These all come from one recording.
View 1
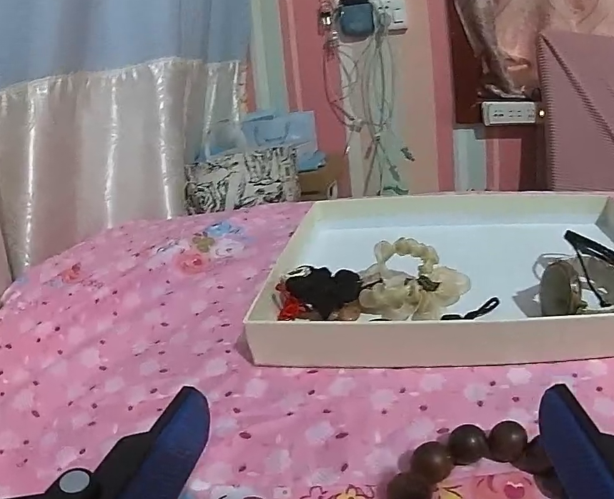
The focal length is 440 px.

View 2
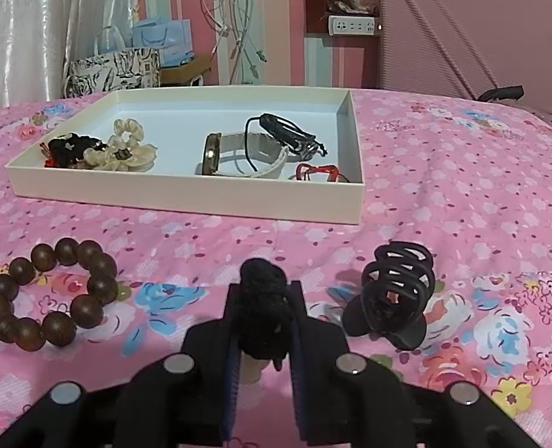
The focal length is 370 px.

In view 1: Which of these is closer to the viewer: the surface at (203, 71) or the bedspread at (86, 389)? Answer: bedspread at (86, 389)
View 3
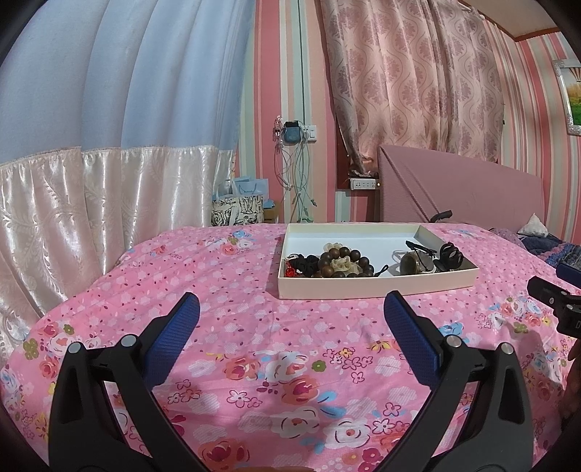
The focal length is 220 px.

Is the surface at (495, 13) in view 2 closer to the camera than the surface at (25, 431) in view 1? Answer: no
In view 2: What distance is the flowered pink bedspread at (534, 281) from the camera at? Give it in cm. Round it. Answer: 20
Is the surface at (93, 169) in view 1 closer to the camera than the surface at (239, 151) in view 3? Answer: yes
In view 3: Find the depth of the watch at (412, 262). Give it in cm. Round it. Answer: 31
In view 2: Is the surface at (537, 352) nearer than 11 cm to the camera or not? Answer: no
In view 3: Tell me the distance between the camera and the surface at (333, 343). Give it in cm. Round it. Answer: 21
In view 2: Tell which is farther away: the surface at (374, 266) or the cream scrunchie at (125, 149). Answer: cream scrunchie at (125, 149)
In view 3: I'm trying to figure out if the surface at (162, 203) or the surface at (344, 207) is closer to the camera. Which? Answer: surface at (162, 203)
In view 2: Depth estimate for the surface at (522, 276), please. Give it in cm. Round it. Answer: 21
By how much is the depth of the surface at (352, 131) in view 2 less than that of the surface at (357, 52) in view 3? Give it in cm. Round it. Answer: 58
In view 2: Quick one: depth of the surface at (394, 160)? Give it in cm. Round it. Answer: 34
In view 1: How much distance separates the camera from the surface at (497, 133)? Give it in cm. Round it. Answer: 109
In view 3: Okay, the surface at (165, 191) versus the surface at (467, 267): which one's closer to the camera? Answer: surface at (467, 267)
